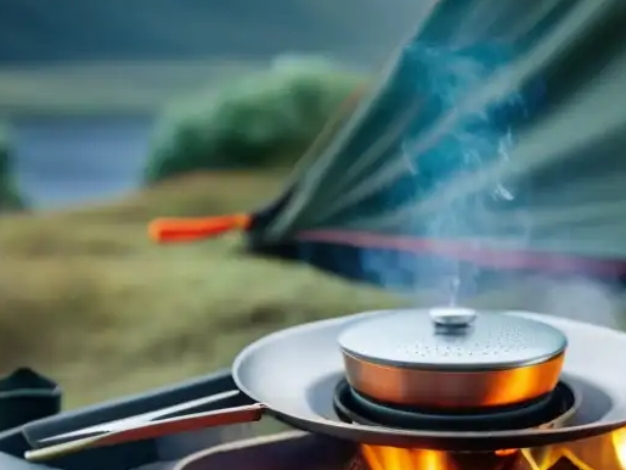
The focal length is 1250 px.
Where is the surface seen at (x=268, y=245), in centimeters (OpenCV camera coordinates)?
(-8, 2, 239)

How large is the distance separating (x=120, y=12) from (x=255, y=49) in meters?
0.56

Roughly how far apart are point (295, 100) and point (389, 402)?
111 inches

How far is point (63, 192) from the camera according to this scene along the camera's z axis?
145 inches

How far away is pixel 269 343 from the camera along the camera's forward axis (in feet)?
3.68

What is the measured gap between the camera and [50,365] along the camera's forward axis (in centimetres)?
200

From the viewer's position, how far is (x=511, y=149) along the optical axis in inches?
83.1

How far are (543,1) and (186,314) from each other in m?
0.78

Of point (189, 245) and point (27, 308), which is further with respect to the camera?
point (189, 245)

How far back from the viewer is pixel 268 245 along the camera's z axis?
2387mm

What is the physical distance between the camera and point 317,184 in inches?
89.7

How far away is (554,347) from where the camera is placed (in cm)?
94

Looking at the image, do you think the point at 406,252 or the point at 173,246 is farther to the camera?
the point at 173,246

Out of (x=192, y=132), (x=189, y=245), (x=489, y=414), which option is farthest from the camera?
(x=192, y=132)

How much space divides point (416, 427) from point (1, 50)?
3847mm

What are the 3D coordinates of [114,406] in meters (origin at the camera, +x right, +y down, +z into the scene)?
(-0.18, 0.15, 1.12)

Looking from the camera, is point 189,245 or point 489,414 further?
point 189,245

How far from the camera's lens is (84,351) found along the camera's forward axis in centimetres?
205

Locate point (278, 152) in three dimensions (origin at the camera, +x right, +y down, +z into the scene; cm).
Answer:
(-10, -24, 368)

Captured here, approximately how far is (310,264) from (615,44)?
27.9 inches

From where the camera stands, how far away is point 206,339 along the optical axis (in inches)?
78.8

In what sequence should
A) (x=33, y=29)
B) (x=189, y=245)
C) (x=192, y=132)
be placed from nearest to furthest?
(x=189, y=245), (x=192, y=132), (x=33, y=29)

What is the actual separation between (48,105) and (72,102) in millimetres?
136
